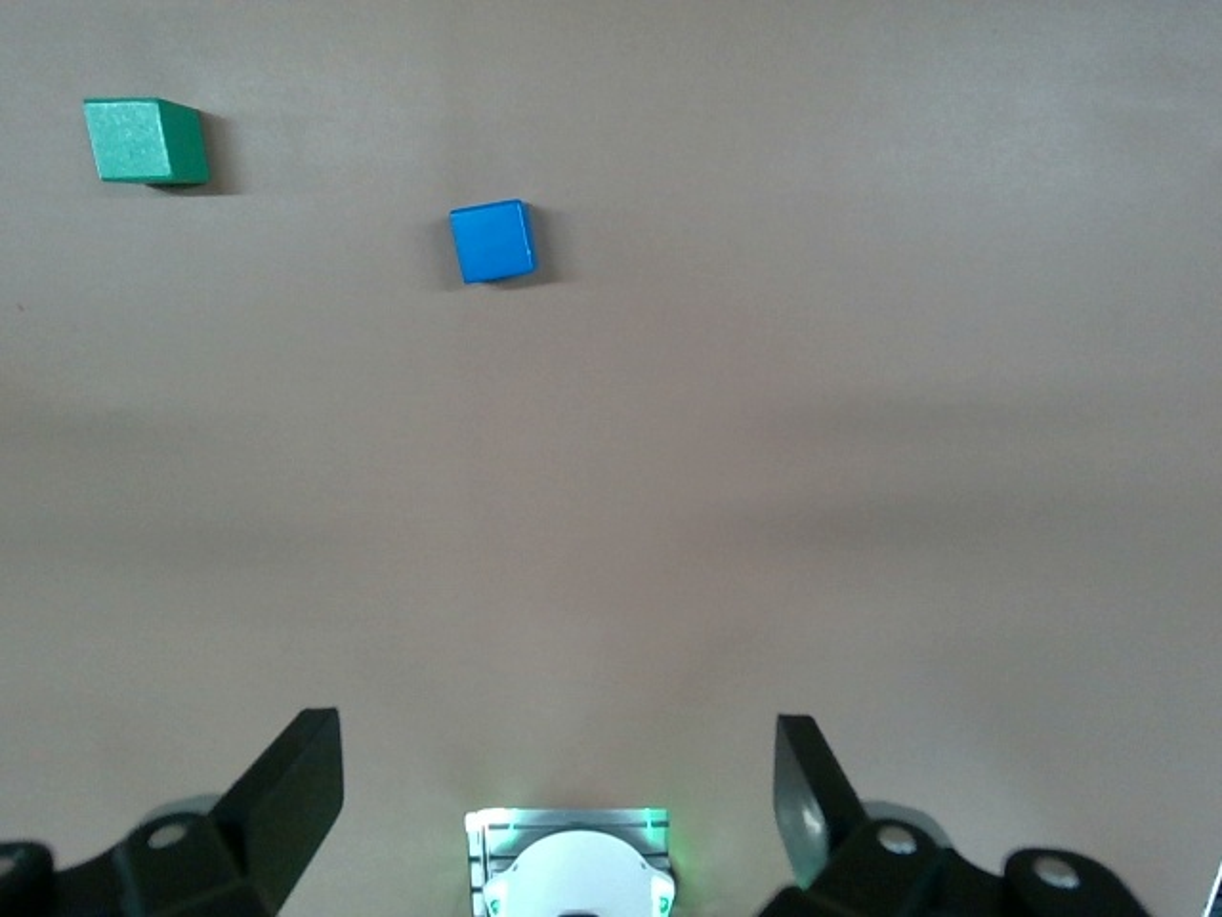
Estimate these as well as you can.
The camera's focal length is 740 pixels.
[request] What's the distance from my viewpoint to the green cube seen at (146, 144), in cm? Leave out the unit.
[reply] 48.0
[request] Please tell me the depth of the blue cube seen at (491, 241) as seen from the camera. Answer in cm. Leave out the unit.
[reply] 50.9
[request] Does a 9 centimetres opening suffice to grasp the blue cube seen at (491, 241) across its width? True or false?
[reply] True
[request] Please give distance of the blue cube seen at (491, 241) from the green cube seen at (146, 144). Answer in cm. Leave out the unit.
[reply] 23.2
